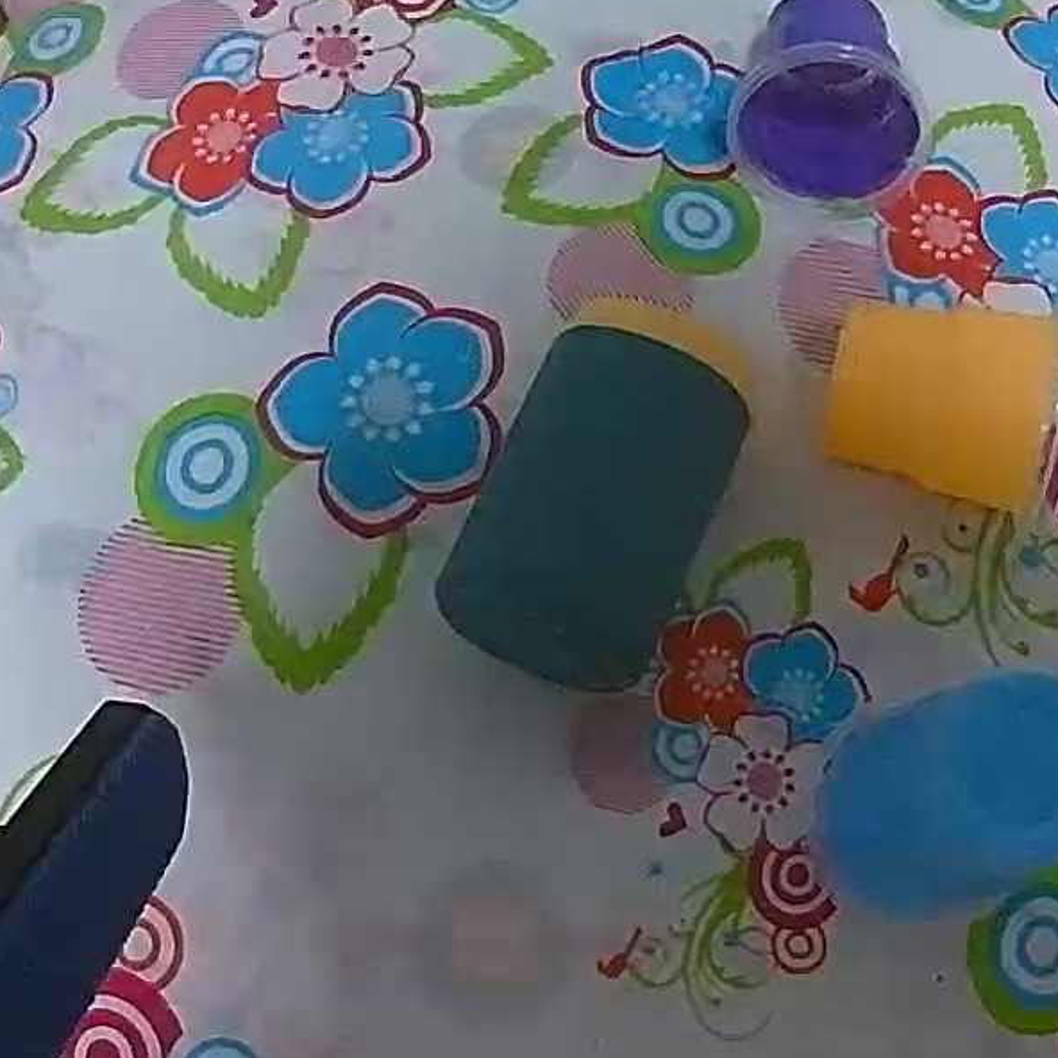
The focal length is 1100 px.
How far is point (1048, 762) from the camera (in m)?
0.252
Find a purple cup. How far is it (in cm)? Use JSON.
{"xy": [826, 99], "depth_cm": 46.6}
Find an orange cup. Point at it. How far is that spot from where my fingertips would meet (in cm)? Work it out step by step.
Where the fingertips would meet: at (631, 681), depth ≈ 13.1 cm
Orange cup: at (939, 399), depth ≈ 33.3 cm
Forward = object depth − fingertip depth = 33.3 − 13.1 = 20.2 cm
Right of the fingertips ≈ 9.6 cm
Down from the fingertips ≈ -3.4 cm
Straight-line distance = √(forward² + right² + down²) = √(20.2² + 9.6² + (-3.4)²) = 22.6 cm
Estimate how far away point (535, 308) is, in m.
0.401
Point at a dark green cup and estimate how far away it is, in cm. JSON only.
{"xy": [594, 497], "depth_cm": 30.9}
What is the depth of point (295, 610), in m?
0.336
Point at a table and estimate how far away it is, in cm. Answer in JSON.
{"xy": [197, 295], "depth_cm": 39.0}
